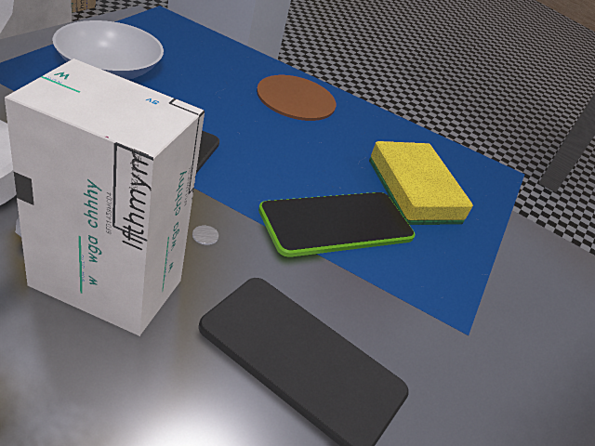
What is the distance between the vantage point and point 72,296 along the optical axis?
0.412 m

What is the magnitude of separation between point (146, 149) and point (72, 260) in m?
0.122

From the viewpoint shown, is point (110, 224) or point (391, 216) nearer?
point (110, 224)

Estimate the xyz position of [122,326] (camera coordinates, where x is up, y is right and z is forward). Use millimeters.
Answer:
(-76, -128, 413)

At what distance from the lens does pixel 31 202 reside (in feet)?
1.196

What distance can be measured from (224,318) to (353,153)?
0.995ft

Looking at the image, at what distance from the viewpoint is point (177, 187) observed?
363 mm

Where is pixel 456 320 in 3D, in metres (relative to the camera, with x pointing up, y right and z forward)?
(-0.086, 0.140, 0.500)

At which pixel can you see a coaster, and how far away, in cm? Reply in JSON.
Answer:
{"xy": [296, 98], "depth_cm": 72.3}

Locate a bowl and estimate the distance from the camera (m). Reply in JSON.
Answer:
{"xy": [109, 46], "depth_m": 0.701}

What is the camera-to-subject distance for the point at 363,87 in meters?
2.262

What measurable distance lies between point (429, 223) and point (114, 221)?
0.350 meters

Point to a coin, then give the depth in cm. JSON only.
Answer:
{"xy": [205, 235], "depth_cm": 50.4}

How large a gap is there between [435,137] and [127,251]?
19.45 inches

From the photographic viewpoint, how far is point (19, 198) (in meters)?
0.366

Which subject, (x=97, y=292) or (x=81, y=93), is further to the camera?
(x=97, y=292)

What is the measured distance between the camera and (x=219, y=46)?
0.789 m

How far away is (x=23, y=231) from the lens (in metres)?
0.386

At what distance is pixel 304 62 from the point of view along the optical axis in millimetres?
2308

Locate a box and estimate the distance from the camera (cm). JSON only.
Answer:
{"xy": [103, 190], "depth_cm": 33.6}

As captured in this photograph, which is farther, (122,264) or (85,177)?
(122,264)
